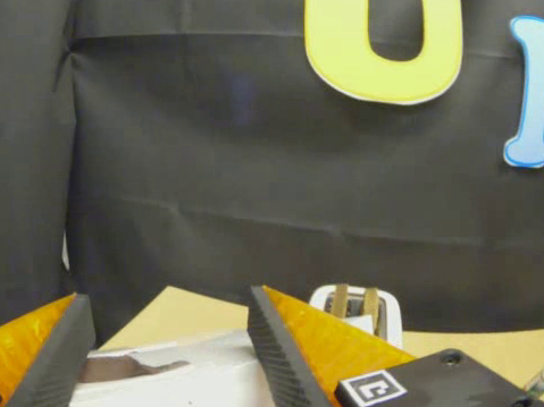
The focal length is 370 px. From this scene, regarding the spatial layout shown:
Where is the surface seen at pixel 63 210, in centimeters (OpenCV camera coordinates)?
(-47.8, 3.2, 74.3)

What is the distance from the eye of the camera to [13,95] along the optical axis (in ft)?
1.795

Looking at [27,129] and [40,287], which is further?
[40,287]

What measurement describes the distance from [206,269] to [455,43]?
2.380ft

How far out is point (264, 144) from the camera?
0.677 metres

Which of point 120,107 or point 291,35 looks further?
point 120,107

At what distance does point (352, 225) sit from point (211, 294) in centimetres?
35.7

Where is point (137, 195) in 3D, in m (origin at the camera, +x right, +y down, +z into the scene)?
(-0.296, -0.016, 0.768)

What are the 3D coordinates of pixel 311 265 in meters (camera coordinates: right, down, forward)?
(0.086, 0.145, 0.737)

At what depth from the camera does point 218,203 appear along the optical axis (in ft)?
2.402

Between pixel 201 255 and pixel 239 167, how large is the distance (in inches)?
9.52

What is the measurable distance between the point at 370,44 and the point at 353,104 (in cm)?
13.1

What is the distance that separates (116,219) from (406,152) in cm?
65.1

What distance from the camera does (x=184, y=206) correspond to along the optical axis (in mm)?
751

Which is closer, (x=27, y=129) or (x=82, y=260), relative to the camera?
(x=27, y=129)

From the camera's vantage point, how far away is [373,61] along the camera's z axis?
0.592m

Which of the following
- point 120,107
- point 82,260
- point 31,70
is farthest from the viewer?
point 82,260

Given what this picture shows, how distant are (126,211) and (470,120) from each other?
762 mm

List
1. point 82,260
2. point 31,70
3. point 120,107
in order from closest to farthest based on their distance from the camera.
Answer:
point 31,70 < point 120,107 < point 82,260

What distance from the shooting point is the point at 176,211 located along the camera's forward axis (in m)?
0.758

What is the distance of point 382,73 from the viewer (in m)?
0.597

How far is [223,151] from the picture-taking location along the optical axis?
2.285ft

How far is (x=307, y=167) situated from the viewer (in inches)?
26.55
